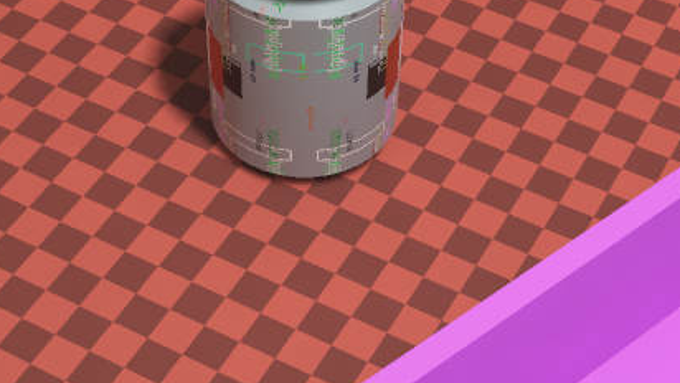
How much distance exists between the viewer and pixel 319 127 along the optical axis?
22.61 inches

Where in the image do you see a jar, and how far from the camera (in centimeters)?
(304, 12), 53.4 centimeters

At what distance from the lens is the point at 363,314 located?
0.56 m

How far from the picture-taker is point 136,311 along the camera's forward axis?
558mm

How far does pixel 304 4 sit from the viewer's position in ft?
1.75
